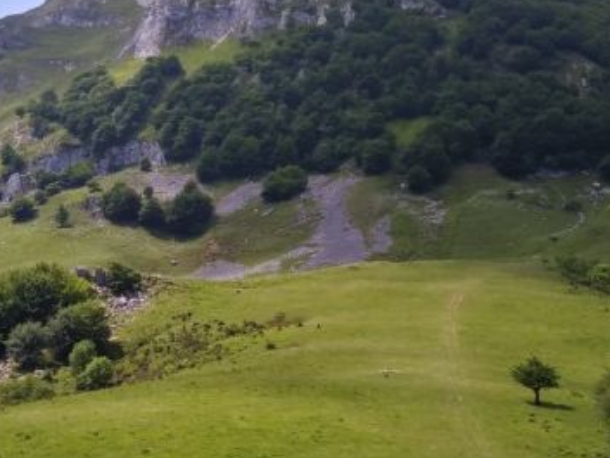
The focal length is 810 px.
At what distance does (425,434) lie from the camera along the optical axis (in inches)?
2269

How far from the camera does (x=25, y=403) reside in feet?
236

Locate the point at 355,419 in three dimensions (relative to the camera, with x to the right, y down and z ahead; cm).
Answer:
(354, 1368, 5955)

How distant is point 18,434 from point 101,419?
19.1 ft

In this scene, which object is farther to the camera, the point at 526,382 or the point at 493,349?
the point at 493,349

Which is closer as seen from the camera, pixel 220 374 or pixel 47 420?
pixel 47 420

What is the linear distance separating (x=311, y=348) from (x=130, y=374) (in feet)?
57.9

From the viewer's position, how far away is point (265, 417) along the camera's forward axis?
58.6m

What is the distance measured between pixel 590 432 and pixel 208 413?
2774 cm

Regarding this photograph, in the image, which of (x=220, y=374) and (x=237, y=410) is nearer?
(x=237, y=410)

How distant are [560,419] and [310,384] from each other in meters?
19.5

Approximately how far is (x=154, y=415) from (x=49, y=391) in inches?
864

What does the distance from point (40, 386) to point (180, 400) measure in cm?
2084

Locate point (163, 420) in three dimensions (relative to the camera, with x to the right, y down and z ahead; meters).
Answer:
(-9.98, 13.43, 57.26)

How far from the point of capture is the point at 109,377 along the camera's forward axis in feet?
252

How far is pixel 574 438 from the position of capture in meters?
59.1

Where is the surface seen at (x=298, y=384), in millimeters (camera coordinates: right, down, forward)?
(-637, 12794, 67610)

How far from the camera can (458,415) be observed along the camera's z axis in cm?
6209

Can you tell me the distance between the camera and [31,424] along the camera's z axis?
189 feet

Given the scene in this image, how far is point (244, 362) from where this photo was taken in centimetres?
7525

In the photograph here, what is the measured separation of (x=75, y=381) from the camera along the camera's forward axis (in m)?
77.3
